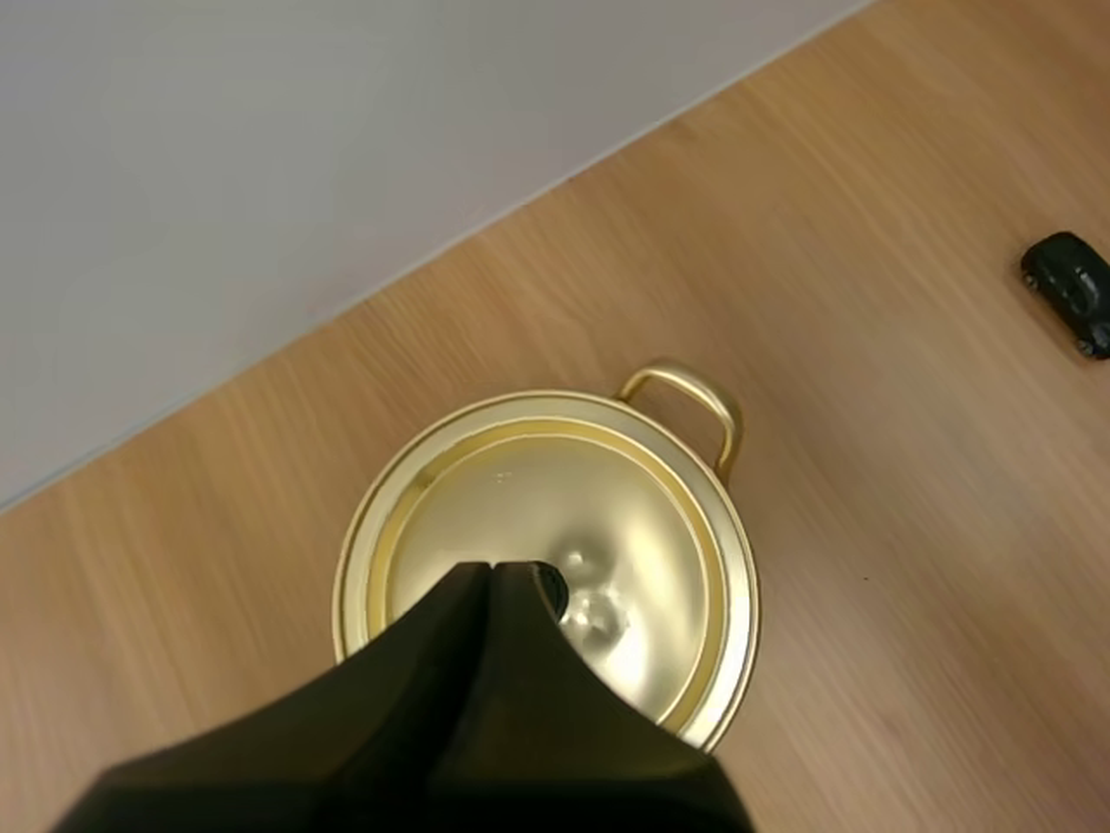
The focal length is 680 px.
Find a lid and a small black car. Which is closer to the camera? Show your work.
Lid: at (599, 523), depth ≈ 27.6 cm
Small black car: at (1074, 288), depth ≈ 32.7 cm
Comparison: 27.6 < 32.7
Closer: lid
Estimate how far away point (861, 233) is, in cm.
36.3
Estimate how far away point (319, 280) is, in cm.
34.2
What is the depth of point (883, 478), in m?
0.33
